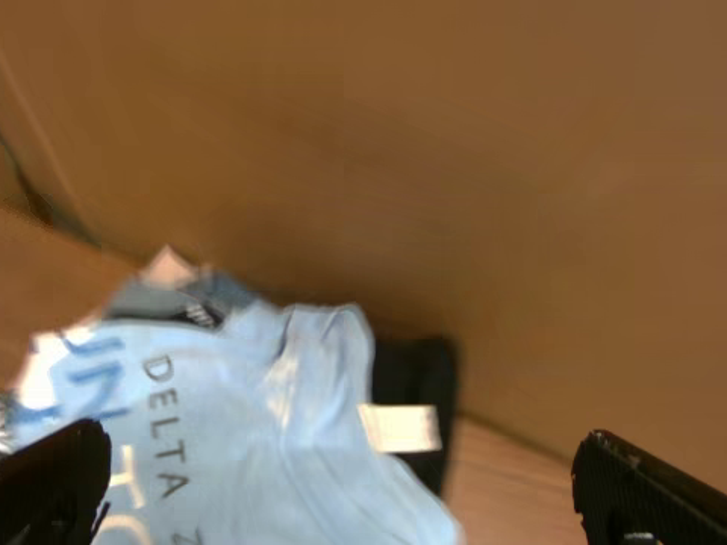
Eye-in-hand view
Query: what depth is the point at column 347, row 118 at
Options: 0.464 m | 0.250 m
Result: 0.250 m
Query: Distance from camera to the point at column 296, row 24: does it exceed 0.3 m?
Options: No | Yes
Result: No
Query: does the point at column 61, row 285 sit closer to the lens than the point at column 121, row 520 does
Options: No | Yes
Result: No
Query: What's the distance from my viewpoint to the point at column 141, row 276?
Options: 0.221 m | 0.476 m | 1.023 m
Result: 0.476 m
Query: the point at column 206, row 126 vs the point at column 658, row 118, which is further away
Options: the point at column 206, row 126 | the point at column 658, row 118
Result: the point at column 206, row 126
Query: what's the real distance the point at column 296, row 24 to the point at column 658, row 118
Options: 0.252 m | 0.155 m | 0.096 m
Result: 0.155 m
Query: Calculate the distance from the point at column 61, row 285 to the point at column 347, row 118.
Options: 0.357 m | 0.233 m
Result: 0.357 m
